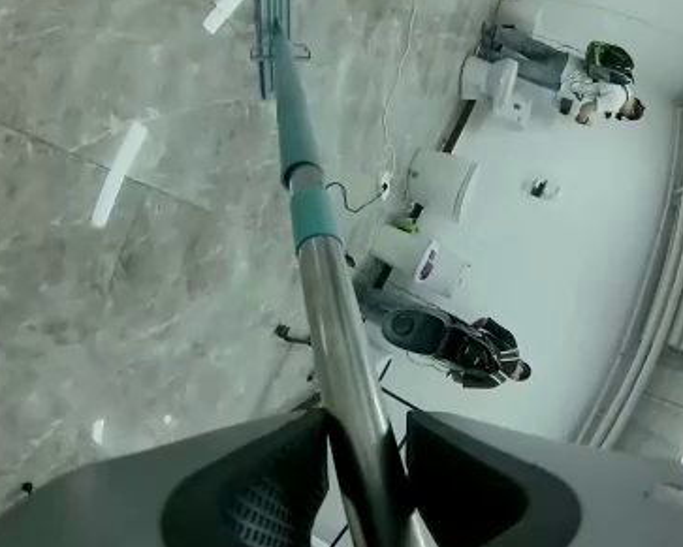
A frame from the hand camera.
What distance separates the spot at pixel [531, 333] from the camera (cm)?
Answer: 227 centimetres
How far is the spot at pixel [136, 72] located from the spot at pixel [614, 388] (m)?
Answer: 3.51 metres
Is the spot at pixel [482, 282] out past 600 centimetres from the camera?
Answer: no
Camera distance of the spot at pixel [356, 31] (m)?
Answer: 0.82 metres
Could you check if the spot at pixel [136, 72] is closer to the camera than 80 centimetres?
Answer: yes
